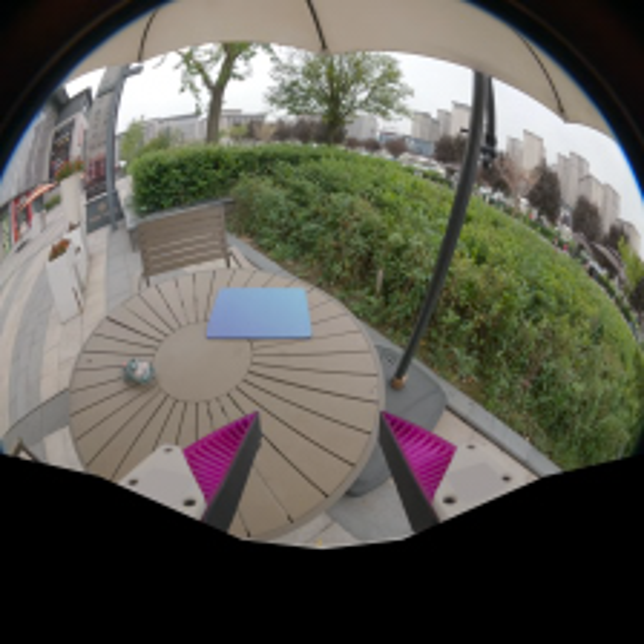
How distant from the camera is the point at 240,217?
9.216 ft

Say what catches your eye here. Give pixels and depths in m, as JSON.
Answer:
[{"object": "thick green hedge", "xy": [432, 245], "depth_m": 1.497}, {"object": "round table", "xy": [245, 389], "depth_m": 0.471}, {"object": "slatted chair", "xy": [185, 240], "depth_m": 1.094}]

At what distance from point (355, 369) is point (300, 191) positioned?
91.95 inches

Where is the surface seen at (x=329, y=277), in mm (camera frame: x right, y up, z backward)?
(58, 372, -2128)

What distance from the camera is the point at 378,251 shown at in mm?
1796

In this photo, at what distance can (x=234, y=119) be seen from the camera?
3825 millimetres

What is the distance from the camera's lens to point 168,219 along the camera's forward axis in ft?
3.334

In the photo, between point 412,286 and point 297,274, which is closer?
point 412,286

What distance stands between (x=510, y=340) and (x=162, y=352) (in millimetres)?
1595

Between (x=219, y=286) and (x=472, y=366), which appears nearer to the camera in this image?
(x=219, y=286)

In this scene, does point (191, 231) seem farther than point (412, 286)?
No

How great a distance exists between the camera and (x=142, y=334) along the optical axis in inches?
20.98

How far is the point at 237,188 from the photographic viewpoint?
270.2cm

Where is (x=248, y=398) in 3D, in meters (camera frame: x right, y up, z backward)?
(-0.143, -0.150, -0.459)

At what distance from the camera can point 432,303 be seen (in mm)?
910

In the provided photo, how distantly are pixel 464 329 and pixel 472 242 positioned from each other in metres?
0.519

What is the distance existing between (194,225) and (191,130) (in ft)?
15.020

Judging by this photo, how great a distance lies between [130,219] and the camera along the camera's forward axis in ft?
8.224
